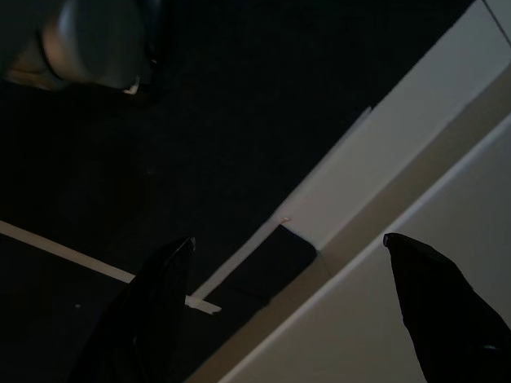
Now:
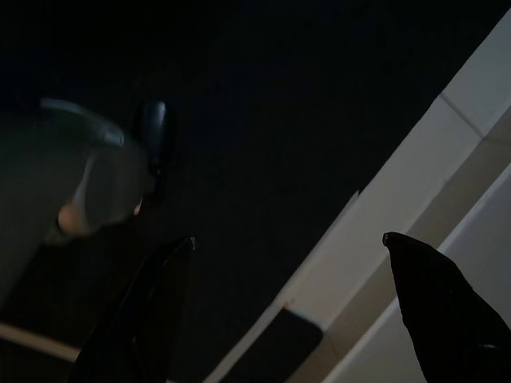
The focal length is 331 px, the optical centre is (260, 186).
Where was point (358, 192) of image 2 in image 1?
[370, 108]
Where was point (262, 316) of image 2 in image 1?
[258, 231]
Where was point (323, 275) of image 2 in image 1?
[323, 194]
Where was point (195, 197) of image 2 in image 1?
[193, 100]
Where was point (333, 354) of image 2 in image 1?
[326, 271]
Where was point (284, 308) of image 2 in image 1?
[280, 225]
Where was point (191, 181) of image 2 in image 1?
[190, 81]
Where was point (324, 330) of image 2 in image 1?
[319, 249]
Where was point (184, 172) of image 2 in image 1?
[182, 69]
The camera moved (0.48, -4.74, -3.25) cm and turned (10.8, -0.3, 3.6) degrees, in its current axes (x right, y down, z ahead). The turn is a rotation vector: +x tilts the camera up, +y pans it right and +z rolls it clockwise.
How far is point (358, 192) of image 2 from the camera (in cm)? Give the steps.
Match in image 1: (370, 108)
Lens distortion: small
Corrected for the turn = (370, 108) rotated by (-10.8, 0.3, -3.6) degrees = (366, 165)
Parallax in y = 165 − 192 = -27 px
Pixels from centre = 165 − 186 = -21 px
Depth = (focal length × move down − pixels from centre × move ahead) ÷ parallax = (331 × (-4.74) − (-21) × (-3.25)) ÷ (-27) = (-1568.94 − 68.25) ÷ (-27) = -1637.19 ÷ (-27) = 60.6 cm
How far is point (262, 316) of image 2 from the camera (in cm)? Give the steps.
Match in image 1: (258, 231)
Lens distortion: small
Corrected for the turn = (258, 231) rotated by (-10.8, 0.3, -3.6) degrees = (265, 297)
Parallax in y = 297 − 316 = -19 px
Pixels from centre = 297 − 186 = 111 px
Depth = (focal length × move down − pixels from centre × move ahead) ÷ parallax = (331 × (-4.74) − 111 × (-3.25)) ÷ (-19) = (-1568.94 − (-360.75)) ÷ (-19) = -1208.19 ÷ (-19) = 63.6 cm
